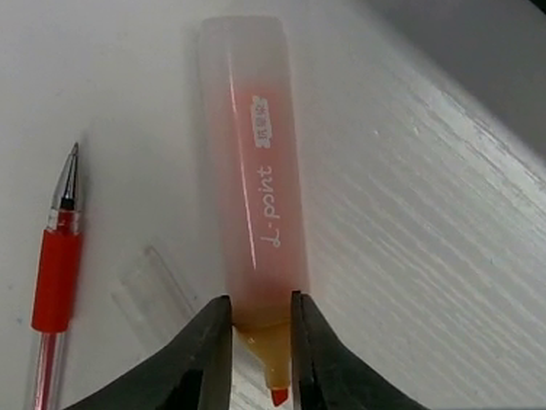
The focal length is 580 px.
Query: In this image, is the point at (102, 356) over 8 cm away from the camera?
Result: yes
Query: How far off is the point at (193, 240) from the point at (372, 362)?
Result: 6.3 cm
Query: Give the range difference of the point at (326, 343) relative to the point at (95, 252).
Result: -6.1 cm
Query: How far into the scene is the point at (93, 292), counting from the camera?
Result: 16.9 cm
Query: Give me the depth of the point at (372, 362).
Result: 16.5 cm
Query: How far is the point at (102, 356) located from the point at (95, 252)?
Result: 3.2 cm
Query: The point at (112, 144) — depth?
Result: 16.4 cm
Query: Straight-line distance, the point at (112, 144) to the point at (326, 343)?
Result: 9.1 cm
